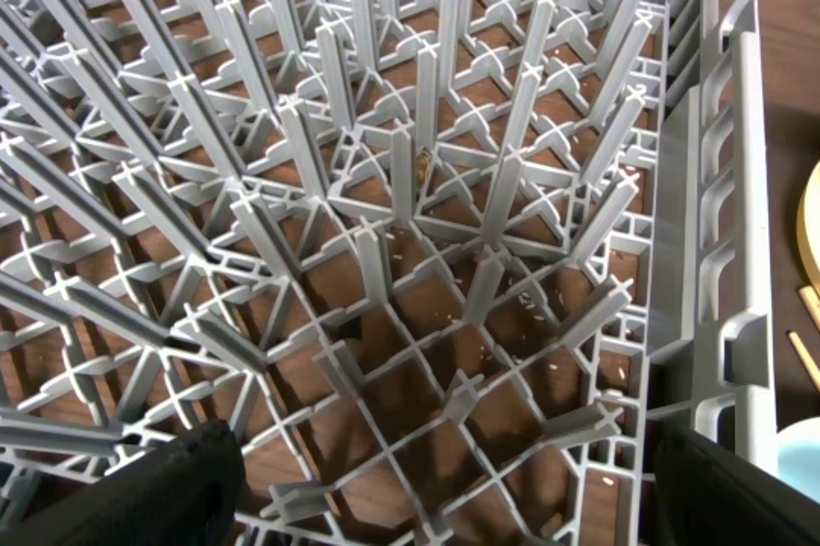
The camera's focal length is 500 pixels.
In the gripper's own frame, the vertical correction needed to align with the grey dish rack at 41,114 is 3 centimetres up.
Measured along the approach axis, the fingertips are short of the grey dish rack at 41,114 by 23 centimetres.
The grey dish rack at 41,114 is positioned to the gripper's left.
